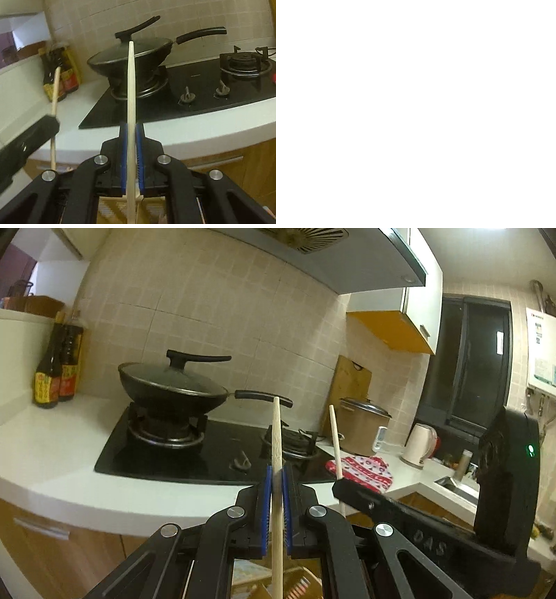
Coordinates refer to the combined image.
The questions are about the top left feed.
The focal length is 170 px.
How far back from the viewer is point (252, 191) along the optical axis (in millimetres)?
428

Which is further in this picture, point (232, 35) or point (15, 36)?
point (15, 36)

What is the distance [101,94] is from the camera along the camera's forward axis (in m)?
0.683

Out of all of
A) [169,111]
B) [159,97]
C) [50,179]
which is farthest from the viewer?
[159,97]

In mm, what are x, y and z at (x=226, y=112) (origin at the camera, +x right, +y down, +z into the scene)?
(207, 7, 352)

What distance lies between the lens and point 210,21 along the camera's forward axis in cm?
68.1

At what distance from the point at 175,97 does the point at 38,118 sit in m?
0.553

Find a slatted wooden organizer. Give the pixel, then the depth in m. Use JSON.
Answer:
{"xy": [111, 217], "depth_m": 0.248}

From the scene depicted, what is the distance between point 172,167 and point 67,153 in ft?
1.262

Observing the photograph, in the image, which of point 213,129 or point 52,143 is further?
point 213,129

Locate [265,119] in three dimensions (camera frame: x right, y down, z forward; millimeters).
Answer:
(272, 28, 281)

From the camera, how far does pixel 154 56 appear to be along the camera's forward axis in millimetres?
480

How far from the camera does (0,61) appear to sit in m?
0.911

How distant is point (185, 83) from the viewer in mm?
549

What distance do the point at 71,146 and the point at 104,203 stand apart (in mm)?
218

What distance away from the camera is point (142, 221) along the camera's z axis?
0.216m

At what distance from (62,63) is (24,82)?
228 millimetres

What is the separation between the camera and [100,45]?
2.717 ft
